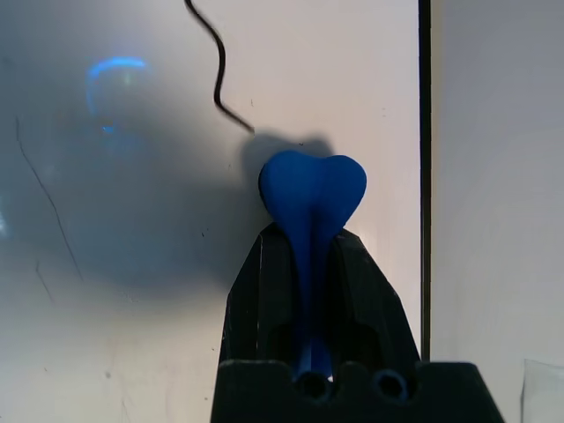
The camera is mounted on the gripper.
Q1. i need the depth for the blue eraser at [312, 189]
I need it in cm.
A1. 11.4 cm

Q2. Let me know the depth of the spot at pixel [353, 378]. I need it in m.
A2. 0.062 m

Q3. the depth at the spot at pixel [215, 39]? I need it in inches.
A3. 4.8 in

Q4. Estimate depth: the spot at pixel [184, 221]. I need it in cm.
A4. 13.3 cm

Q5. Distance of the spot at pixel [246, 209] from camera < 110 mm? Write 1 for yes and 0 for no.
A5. 0

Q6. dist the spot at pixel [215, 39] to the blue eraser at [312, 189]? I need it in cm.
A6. 6.3 cm

